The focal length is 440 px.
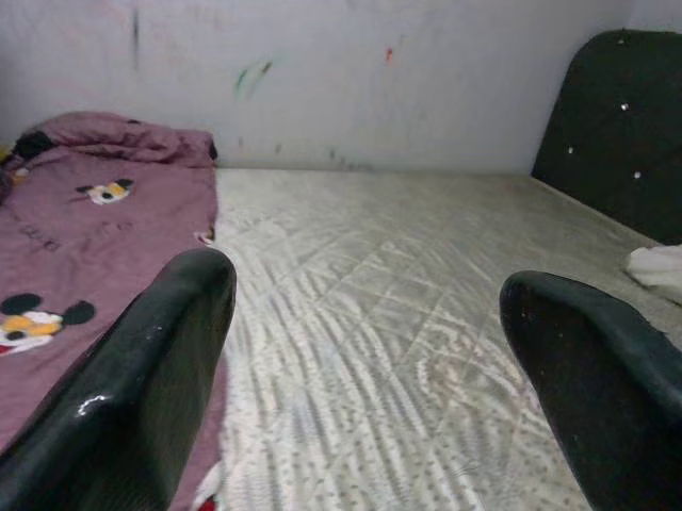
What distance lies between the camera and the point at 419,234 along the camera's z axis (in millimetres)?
1095

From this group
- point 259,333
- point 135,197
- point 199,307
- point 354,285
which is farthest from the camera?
point 135,197

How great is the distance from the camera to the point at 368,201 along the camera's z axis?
4.078ft

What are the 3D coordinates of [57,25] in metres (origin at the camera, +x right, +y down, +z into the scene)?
(-0.693, -0.561, 1.048)

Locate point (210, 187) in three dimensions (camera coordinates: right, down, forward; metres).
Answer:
(-0.341, -0.175, 1.114)

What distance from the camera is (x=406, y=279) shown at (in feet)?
2.942

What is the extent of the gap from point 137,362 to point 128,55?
1.305 m

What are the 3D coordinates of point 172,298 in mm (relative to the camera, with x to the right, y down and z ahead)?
(-30, 7, 75)

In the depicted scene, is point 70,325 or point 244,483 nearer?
point 244,483

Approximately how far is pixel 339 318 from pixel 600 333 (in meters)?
0.692

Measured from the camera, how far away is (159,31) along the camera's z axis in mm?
1122

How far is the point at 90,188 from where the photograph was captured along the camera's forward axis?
0.989m

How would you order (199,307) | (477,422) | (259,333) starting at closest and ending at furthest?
1. (199,307)
2. (477,422)
3. (259,333)

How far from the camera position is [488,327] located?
79.1cm

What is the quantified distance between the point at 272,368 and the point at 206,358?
0.567 meters

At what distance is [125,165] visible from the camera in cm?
111.1

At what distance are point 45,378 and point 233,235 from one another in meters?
0.478

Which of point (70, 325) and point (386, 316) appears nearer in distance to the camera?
point (70, 325)

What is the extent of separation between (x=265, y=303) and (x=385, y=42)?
3.169 ft

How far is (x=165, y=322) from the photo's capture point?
0.069 m

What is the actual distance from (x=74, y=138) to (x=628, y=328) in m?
1.302

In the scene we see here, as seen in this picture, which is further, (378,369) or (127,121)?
(127,121)

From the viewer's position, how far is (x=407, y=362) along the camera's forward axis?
2.229 feet
